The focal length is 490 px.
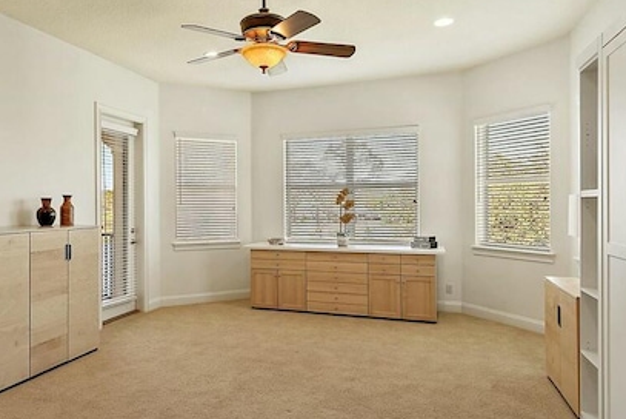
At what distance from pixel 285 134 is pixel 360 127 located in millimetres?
1060

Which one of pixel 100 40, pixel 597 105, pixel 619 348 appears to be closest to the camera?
pixel 619 348

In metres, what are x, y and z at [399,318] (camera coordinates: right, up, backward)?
(0.97, -1.25, -5.73)

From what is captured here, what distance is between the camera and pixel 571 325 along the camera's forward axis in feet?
10.7

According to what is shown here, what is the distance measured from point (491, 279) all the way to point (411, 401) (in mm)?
2800

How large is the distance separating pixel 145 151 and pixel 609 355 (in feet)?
16.5

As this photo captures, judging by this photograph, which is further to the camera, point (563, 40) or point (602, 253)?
point (563, 40)

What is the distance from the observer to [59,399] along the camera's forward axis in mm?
3227

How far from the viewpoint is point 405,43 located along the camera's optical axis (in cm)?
498

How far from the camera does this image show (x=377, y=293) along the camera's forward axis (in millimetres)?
5800

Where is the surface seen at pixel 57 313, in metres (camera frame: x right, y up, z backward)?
(-2.14, -0.87, -3.89)

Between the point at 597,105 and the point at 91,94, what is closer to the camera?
the point at 597,105

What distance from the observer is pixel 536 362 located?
14.2 feet

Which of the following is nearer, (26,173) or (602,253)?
(602,253)

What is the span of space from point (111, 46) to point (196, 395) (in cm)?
348

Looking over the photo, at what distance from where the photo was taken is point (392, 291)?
226 inches

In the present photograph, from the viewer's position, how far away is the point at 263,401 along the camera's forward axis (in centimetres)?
333

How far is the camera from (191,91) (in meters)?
6.46

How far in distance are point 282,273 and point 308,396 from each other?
2.77 m

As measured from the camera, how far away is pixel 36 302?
144 inches

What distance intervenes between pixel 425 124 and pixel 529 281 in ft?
7.25

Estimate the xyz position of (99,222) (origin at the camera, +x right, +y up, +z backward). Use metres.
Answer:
(-2.34, -0.14, -5.12)

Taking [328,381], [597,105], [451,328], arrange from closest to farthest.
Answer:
[597,105]
[328,381]
[451,328]
